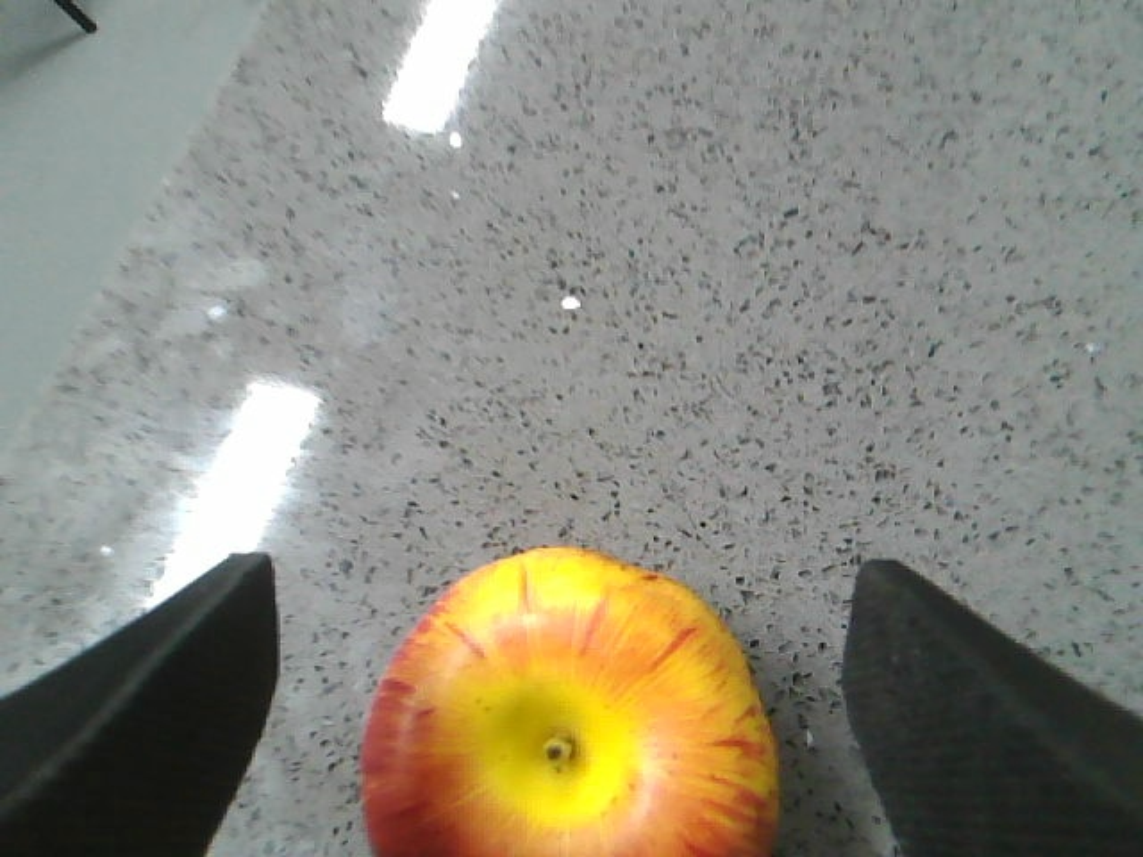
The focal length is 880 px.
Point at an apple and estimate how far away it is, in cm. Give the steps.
Location: (568, 706)
Edge pixels: (374, 702), (759, 702)
Span in the image = 759 − 374 = 385 px
True span ≈ 6.4 cm
Distance from the camera = focal length × true span / span in the image = 880 × 6.4 / 385 = 14.6 cm
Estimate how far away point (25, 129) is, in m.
1.366
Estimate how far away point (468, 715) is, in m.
0.142
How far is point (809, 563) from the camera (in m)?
0.210
